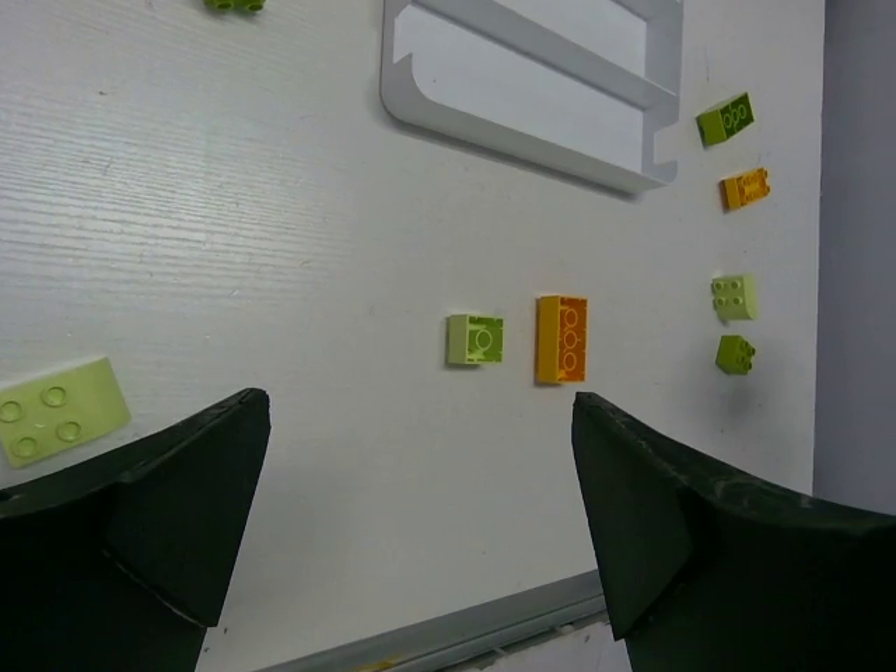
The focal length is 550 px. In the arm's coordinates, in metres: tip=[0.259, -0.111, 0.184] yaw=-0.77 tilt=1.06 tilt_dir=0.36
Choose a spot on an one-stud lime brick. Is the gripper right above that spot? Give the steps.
One-stud lime brick: at (473, 335)
Where the gripper would land: (230, 379)
Gap right in the picture ≈ 0.147 m
Gap up in the picture ≈ 0.025 m
Picture right, in the arm's axes = (cos(yaw), sin(yaw)) = (cos(-0.77), sin(-0.77)) = (0.718, -0.696)
Picture up, in the arm's axes = (-sin(yaw), cos(yaw)) = (0.696, 0.718)
Move = gap right × picture right + gap up × picture up = 0.147 × (0.718, -0.696) + 0.025 × (0.696, 0.718) = (0.123, -0.084) m
Target = tip + move = (0.259, -0.111) + (0.123, -0.084) = (0.382, -0.195) m
Distance to move = √(0.123² + (-0.084)²) = 0.149 m
Lined up (within 0.02 m)? 0.149 ≥ 0.02, so no
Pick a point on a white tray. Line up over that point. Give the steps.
White tray: at (562, 84)
Where the gripper would land: (230, 379)
Gap right in the picture ≈ 0.243 m
Gap up in the picture ≈ 0.222 m
Picture right, in the arm's axes = (cos(yaw), sin(yaw)) = (cos(-0.77), sin(-0.77)) = (0.718, -0.696)
Picture up, in the arm's axes = (-sin(yaw), cos(yaw)) = (0.696, 0.718)
Move = gap right × picture right + gap up × picture up = 0.243 × (0.718, -0.696) + 0.222 × (0.696, 0.718) = (0.329, -0.010) m
Target = tip + move = (0.259, -0.111) + (0.329, -0.010) = (0.588, -0.121) m
Distance to move = √(0.329² + (-0.010)²) = 0.329 m
Already lined up (within 0.02 m)? 0.329 ≥ 0.02, so no
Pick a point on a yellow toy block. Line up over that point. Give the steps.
Yellow toy block: at (562, 314)
Where the gripper would land: (230, 379)
Gap right in the picture ≈ 0.229 m
Gap up in the picture ≈ 0.042 m
Picture right, in the arm's axes = (cos(yaw), sin(yaw)) = (cos(-0.77), sin(-0.77)) = (0.718, -0.696)
Picture up, in the arm's axes = (-sin(yaw), cos(yaw)) = (0.696, 0.718)
Move = gap right × picture right + gap up × picture up = 0.229 × (0.718, -0.696) + 0.042 × (0.696, 0.718) = (0.194, -0.129) m
Target = tip + move = (0.259, -0.111) + (0.194, -0.129) = (0.453, -0.240) m
Distance to move = √(0.194² + (-0.129)²) = 0.233 m
Already lined up (within 0.02 m)? 0.233 ≥ 0.02, so no
